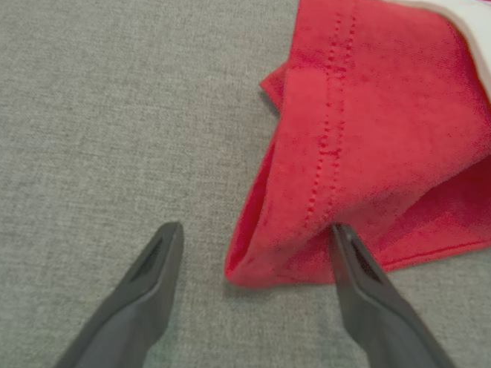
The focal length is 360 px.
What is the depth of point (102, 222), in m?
0.116
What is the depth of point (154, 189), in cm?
12.5
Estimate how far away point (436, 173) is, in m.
0.105
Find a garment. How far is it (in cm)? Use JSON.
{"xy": [395, 161], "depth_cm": 10.3}
